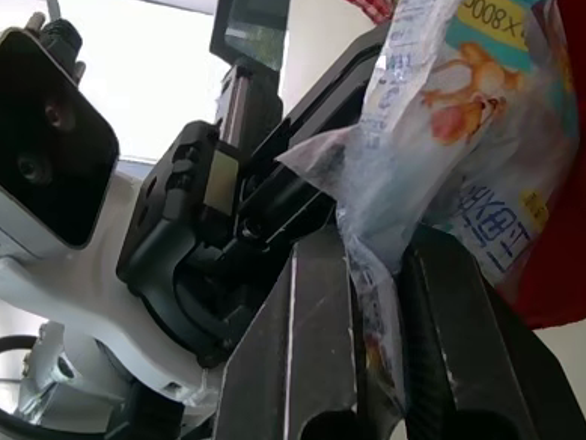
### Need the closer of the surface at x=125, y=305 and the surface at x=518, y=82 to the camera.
Between the surface at x=125, y=305 and the surface at x=518, y=82, the one more in the foreground is the surface at x=518, y=82.

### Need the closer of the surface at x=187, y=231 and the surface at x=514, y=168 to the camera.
Between the surface at x=187, y=231 and the surface at x=514, y=168, the one more in the foreground is the surface at x=514, y=168.

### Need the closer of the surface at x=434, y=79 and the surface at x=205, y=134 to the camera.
Between the surface at x=434, y=79 and the surface at x=205, y=134, the one more in the foreground is the surface at x=434, y=79.

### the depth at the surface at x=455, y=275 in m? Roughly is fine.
In camera coordinates, the surface at x=455, y=275 has a depth of 0.07 m.

